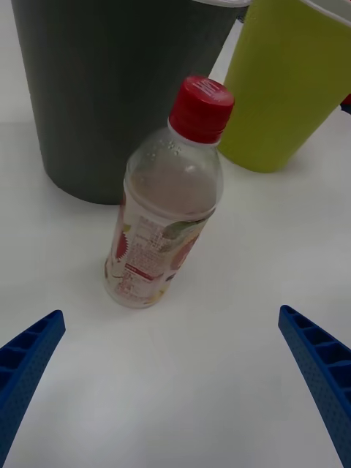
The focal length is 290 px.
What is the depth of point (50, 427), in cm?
21.4
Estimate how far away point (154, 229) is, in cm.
19.2
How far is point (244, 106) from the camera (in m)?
0.424
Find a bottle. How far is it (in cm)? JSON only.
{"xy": [173, 184], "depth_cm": 16.9}
